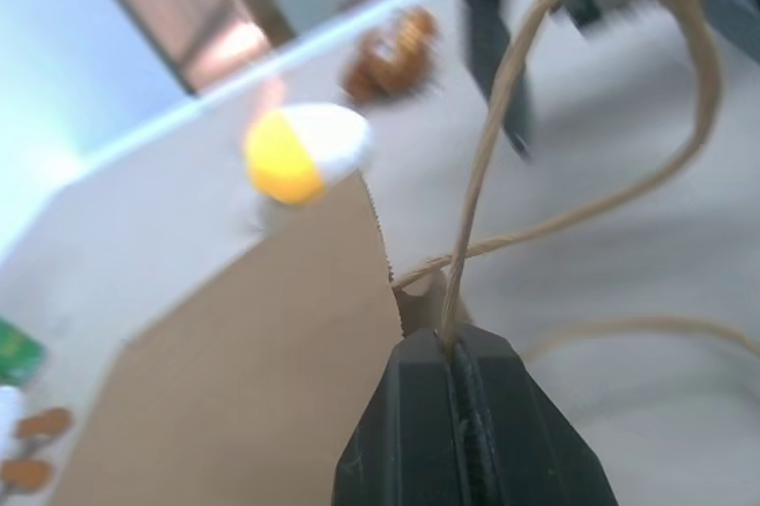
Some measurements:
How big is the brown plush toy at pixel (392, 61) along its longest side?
3.8in.
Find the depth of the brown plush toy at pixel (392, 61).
17.4in.
